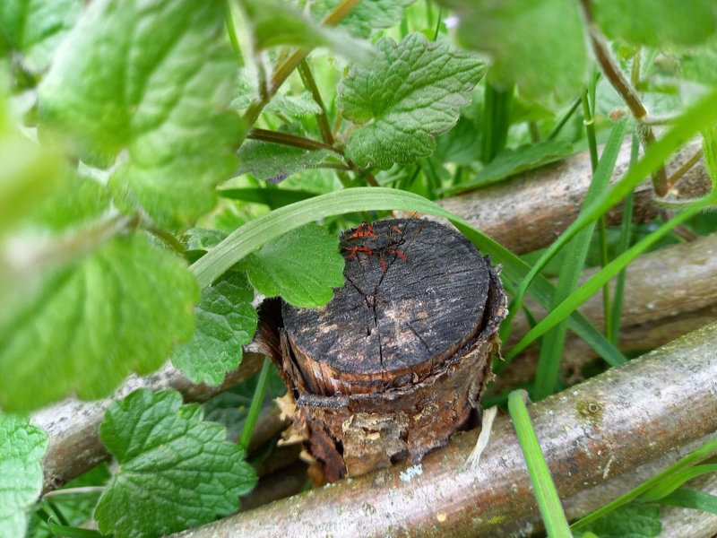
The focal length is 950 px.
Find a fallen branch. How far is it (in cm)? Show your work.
Pixel: (489, 212)
Edges: (54, 438), (699, 163)
Size in pixels = √((699 - 54)² + (438 - 163)²) = 701 px
Physical size ≈ 28.7 cm
Distance from the camera = focal length · physical size / size in pixels = 950 · 28.7 / 701 = 38.9 cm
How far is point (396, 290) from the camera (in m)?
0.314
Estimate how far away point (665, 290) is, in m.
0.402
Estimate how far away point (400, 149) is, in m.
0.323
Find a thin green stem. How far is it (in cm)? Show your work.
Pixel: (620, 249)
Edges: (613, 344), (636, 136)
Size in pixels = √((636 - 613)² + (344 - 136)²) = 209 px
Physical size ≈ 8.3 cm
Distance from the camera = focal length · physical size / size in pixels = 950 · 8.3 / 209 = 37.7 cm
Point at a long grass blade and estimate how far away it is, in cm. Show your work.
Pixel: (381, 202)
Edges: (241, 227), (621, 356)
Size in pixels = √((621 - 241)² + (356 - 227)²) = 401 px
Physical size ≈ 13.1 cm
Distance from the camera = focal length · physical size / size in pixels = 950 · 13.1 / 401 = 31.0 cm
